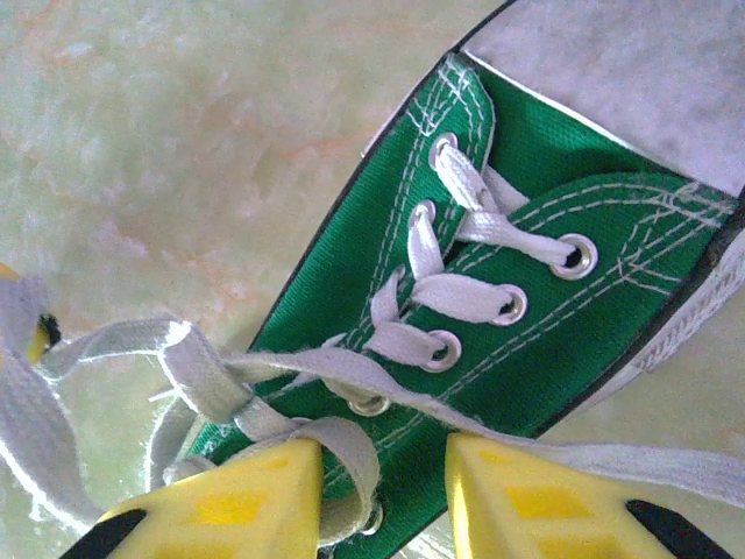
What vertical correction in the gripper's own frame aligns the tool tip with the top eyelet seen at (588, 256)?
up 0.038 m
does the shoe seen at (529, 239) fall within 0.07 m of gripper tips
yes
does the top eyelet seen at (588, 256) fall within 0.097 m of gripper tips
yes
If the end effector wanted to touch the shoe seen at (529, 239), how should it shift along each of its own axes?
right 0.029 m; up 0.041 m; forward 0.017 m
